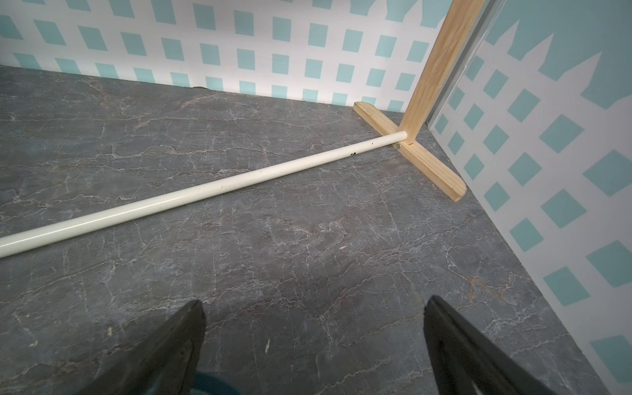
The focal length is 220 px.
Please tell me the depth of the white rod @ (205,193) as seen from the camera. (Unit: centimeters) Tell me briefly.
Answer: About 23.4 cm from the camera.
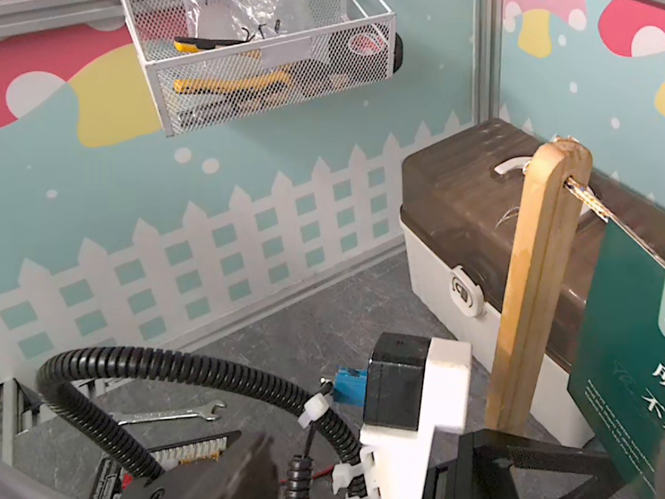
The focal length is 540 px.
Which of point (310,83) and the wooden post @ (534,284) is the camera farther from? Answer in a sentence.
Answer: Point (310,83) is the more distant one.
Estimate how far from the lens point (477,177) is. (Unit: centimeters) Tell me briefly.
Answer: About 62.4 cm from the camera.
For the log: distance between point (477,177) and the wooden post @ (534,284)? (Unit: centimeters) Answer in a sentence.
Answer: My estimate is 37.5 cm.
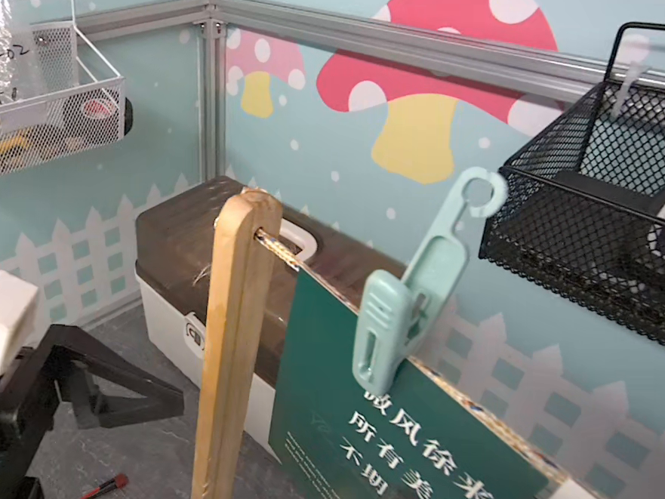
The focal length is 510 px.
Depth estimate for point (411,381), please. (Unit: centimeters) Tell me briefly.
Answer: Approximately 21.4 cm.
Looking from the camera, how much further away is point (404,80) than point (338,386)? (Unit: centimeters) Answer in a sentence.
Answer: It's 39.4 cm farther away.
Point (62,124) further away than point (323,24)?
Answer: No.
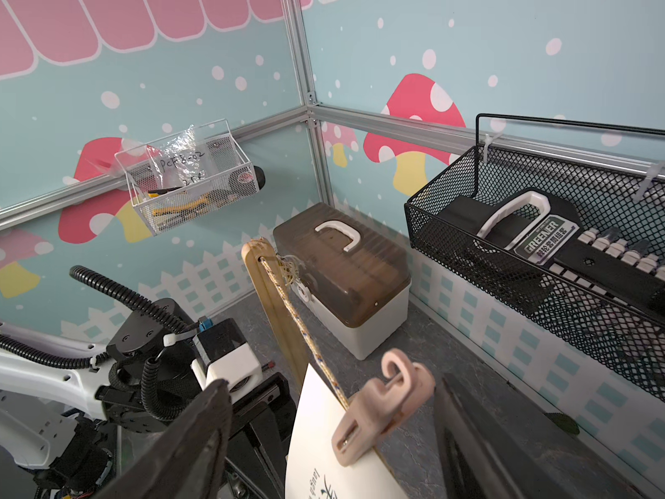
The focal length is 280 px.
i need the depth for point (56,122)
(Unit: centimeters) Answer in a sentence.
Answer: The camera is 53.6 cm from point (56,122).
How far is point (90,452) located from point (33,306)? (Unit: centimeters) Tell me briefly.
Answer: About 35.8 cm apart.
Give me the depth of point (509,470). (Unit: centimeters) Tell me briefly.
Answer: Roughly 6.4 cm.
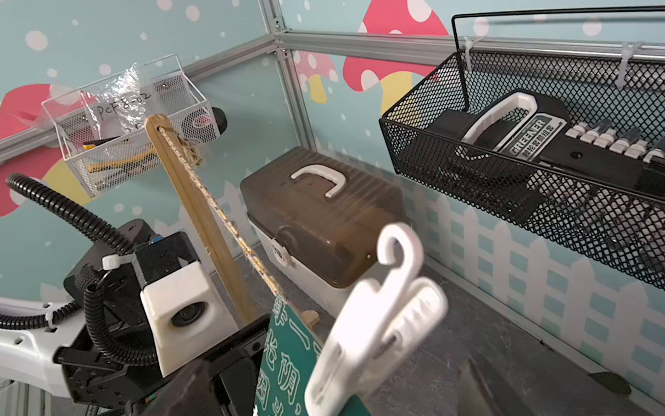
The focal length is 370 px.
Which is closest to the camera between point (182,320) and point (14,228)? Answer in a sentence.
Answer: Pretty sure it's point (182,320).
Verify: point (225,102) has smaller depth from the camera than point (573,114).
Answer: No.
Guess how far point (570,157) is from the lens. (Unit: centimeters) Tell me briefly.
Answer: Somewhere near 33.2 cm.
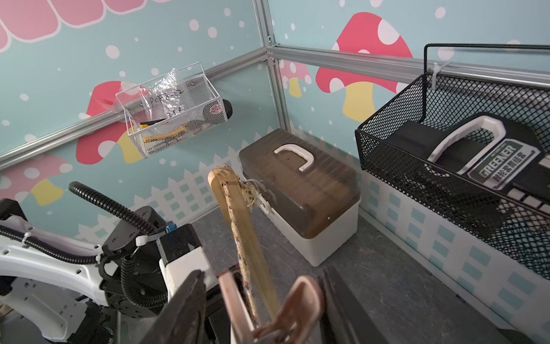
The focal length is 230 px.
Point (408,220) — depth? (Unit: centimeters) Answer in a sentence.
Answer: Its depth is about 61.8 cm.
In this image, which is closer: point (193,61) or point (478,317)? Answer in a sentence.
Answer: Point (478,317) is nearer the lens.
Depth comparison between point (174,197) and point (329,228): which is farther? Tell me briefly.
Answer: Point (174,197), by depth.
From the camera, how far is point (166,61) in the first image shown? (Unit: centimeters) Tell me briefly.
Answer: Maybe 39.0 cm.
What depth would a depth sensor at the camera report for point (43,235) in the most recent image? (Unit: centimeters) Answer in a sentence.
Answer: I'd estimate 30.4 cm.
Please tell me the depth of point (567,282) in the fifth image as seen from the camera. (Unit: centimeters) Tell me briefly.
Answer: About 55.9 cm.
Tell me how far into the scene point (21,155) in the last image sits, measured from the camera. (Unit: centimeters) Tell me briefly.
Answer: Approximately 54.3 cm.
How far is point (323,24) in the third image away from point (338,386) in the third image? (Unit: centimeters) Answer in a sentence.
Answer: The distance is about 50.3 cm.
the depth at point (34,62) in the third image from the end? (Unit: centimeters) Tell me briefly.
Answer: Roughly 48.9 cm.
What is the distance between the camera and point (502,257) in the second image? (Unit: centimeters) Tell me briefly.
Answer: About 54.6 cm.
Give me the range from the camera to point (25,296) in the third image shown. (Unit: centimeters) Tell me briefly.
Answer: About 18.8 cm from the camera.
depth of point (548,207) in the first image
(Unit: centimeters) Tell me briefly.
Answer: Approximately 25.2 cm.
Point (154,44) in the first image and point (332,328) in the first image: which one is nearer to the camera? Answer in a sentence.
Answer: It's point (332,328) in the first image.
